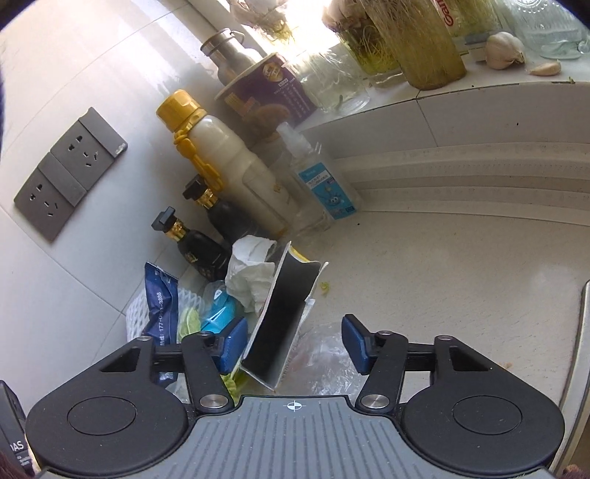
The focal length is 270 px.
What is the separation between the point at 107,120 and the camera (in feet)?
0.930

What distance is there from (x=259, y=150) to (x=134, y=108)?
203 mm

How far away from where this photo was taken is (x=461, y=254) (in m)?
0.204

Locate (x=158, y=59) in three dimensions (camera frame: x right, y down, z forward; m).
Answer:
(-0.218, -0.300, 0.308)

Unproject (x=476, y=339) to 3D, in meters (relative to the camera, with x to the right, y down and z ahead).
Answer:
(0.122, 0.059, 0.154)

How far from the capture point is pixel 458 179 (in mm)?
220

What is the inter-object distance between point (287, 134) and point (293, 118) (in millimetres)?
83

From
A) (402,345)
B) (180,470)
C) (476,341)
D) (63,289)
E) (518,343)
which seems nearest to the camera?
(180,470)

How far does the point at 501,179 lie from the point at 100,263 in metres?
0.471

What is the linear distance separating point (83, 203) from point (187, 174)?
0.529 ft

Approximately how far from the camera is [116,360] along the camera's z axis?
0.068 meters

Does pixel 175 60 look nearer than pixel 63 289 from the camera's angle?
No

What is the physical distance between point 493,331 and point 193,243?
0.329m

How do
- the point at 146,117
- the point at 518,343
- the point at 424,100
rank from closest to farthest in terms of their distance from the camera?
the point at 518,343
the point at 424,100
the point at 146,117

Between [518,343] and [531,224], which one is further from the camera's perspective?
[531,224]

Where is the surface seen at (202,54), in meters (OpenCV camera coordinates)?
(-0.159, -0.327, 0.347)

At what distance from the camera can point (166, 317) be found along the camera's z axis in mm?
263

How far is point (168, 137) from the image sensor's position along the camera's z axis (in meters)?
0.346

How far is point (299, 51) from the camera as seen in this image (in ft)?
0.858

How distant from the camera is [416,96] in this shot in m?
0.193

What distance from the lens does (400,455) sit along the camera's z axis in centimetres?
3.9

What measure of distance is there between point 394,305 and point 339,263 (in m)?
0.088

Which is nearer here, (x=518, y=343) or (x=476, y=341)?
(x=518, y=343)
